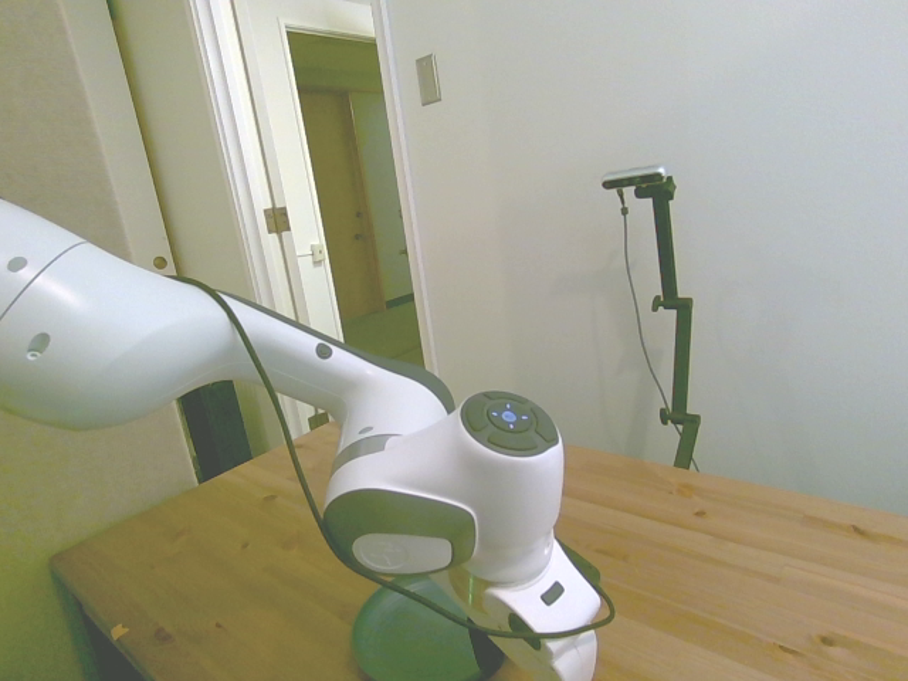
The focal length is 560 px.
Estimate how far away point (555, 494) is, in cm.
39.0
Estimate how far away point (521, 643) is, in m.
0.466
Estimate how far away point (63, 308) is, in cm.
29.8
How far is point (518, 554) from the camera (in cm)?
40.9
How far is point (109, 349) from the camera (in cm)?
30.9
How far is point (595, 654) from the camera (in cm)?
44.3
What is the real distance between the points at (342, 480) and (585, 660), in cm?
23.9
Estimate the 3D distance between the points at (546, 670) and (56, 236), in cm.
46.5
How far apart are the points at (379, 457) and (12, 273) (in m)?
0.237
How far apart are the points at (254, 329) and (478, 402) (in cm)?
17.4
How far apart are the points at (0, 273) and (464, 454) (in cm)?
28.0
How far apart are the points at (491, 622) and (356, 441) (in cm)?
21.7
